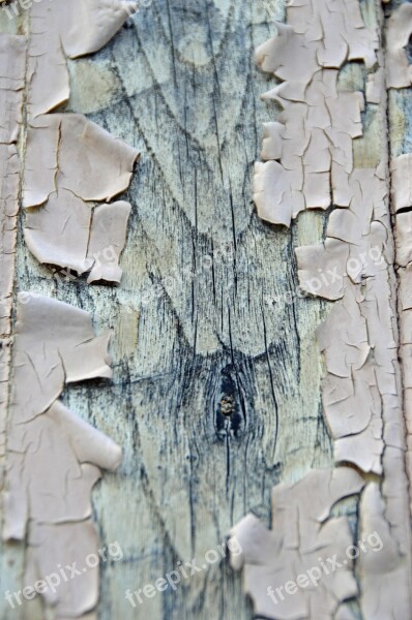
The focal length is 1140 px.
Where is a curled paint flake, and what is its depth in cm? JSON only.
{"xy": [70, 192], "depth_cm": 25.0}
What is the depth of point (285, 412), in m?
0.24
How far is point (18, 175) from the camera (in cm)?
25.0
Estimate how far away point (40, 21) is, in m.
0.26
